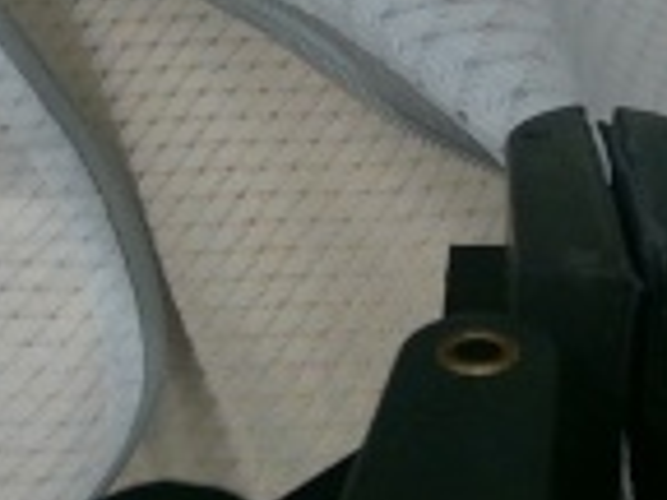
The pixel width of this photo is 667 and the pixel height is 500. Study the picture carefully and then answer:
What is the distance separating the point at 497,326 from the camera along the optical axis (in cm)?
7.6

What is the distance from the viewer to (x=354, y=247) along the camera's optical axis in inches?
8.69

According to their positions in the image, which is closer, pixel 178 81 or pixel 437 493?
pixel 437 493

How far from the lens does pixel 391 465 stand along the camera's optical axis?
2.50 inches

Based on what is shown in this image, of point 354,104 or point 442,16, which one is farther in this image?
point 354,104

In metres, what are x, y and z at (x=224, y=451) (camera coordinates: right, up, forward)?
(-0.020, -0.039, 0.212)

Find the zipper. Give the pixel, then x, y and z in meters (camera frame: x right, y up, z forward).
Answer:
[85, 141], at (-0.052, 0.024, 0.228)

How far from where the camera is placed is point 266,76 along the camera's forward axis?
23.2cm

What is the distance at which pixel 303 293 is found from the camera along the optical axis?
21.9 centimetres

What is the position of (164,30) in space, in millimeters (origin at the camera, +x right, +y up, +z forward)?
(-39, 52, 240)

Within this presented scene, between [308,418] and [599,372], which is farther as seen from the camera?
[308,418]

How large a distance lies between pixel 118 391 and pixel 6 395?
0.023 meters

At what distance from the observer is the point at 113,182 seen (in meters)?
0.229

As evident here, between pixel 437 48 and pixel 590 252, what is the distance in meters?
0.091

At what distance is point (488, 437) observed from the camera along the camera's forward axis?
65 millimetres

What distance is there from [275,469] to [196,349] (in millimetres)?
30

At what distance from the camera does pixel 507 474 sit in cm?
6.1

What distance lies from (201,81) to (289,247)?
4.7cm
